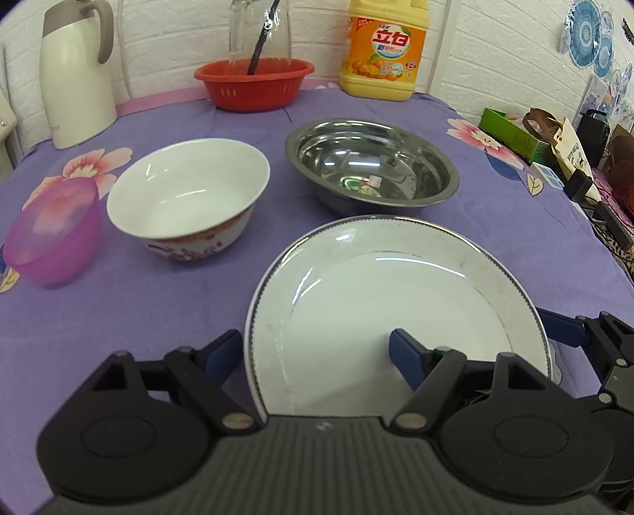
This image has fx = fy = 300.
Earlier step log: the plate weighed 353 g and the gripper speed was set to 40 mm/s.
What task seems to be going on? Handling or arranging dishes
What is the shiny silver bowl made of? It seems to be made of metal, probably stainless steel.
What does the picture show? A black two-fingered gripper reaches over a table with a purple cloth, holding several bowls, a plate, a yellow jug and other household items.
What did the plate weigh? The plate weighed 353 g.
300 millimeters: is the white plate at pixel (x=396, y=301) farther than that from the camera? no
